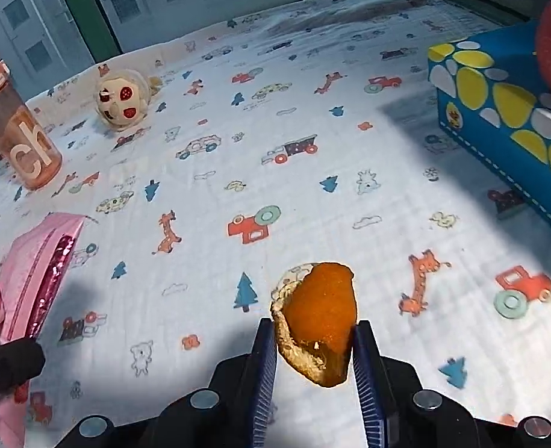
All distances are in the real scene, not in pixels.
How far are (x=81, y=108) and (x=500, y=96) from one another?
2.237 feet

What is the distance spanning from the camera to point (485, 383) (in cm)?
16.6

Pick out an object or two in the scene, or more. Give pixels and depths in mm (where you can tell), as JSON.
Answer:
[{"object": "orange water bottle", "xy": [10, 129]}, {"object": "small plush toy", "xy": [122, 103], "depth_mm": 457}, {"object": "table cloth", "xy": [312, 165], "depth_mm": 331}]

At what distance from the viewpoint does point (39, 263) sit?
151mm

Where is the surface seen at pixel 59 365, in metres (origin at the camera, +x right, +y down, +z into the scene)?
(-0.188, 0.117, 0.262)

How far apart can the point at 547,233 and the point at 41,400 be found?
16.48 inches

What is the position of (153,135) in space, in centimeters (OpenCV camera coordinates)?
(-15.9, -11.5, 45.6)

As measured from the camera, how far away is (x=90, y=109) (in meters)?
0.607

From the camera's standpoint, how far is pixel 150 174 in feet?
1.309

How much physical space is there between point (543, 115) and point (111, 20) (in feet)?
2.285

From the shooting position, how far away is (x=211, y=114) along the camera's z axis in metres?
0.446

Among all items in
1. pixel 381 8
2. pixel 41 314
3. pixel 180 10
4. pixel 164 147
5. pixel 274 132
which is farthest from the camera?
pixel 180 10

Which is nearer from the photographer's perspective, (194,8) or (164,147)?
(164,147)

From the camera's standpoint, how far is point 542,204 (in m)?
0.214

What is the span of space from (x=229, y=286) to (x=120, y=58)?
540mm

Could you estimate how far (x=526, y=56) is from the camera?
219 mm

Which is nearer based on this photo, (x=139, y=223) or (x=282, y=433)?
(x=282, y=433)

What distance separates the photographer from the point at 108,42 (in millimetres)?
592
